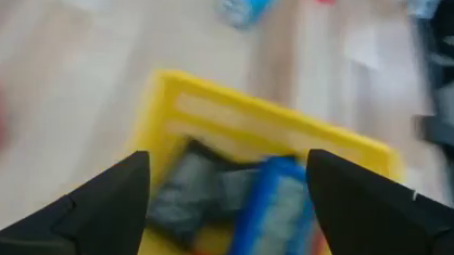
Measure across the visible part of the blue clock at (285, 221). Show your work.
True span ≈ 3.9 cm
Endpoints: (244, 208), (312, 231)
Span in pixels = sqrt((312 - 244)^2 + (231 - 208)^2) = 72 px
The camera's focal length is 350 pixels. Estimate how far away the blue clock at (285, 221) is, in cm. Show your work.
Distance from the camera = focal length * true span / span in pixels = 350 * 3.9 / 72 = 19.0 cm
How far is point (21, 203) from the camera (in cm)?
19.6
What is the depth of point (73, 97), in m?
0.238
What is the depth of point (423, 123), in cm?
32.0
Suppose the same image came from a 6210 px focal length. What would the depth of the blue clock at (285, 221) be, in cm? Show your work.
Distance from the camera = focal length * true span / span in pixels = 6210 * 3.9 / 72 = 336.4 cm
